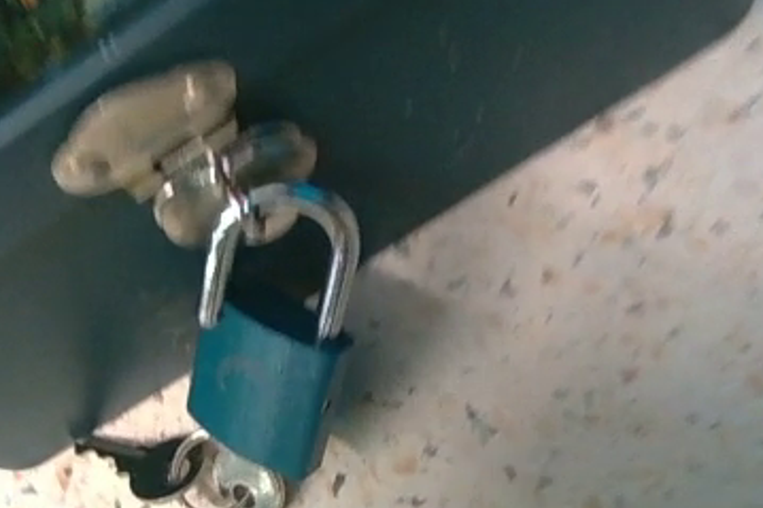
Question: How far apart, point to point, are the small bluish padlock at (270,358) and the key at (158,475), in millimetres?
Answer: roughly 45 mm

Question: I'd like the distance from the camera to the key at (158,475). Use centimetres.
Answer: roughly 14.9 cm

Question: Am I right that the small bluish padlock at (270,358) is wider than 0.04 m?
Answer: nope

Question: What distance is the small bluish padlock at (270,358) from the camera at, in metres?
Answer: roughly 0.120 m

